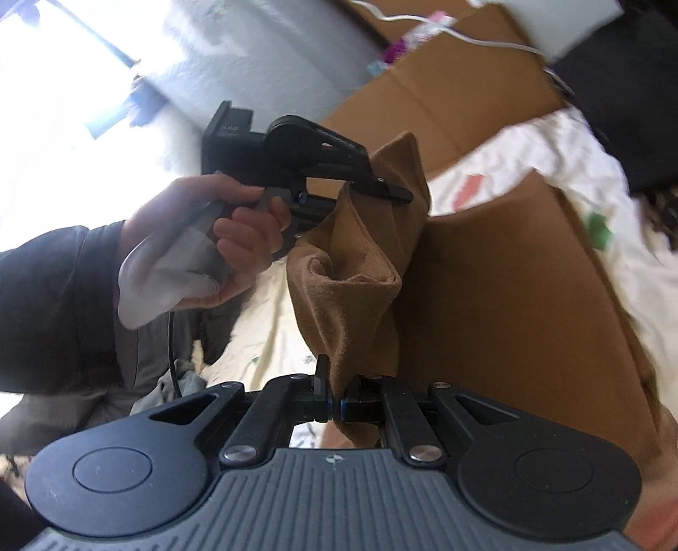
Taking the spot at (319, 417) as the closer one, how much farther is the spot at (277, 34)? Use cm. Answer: 44 centimeters.
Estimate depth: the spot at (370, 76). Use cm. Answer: 60 centimeters.
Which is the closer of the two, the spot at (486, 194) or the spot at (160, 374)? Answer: The spot at (486, 194).
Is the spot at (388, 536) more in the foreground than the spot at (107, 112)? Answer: Yes.
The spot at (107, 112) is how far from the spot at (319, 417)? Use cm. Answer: 148 centimeters.
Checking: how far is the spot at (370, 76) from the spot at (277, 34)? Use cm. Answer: 24 centimeters.
